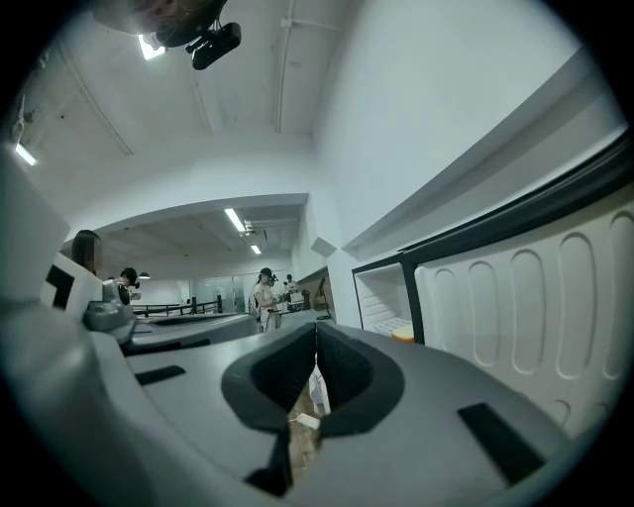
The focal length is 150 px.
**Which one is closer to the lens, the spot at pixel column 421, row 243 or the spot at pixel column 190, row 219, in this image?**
That's the spot at pixel column 421, row 243.

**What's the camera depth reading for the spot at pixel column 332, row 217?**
Close to 133 cm.

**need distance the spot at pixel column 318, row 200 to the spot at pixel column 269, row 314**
I get 166 cm.

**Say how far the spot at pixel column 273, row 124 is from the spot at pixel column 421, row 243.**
My estimate is 225 cm.

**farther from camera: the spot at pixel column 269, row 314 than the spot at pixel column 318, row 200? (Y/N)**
Y

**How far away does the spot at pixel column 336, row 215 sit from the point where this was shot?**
Around 128 cm.

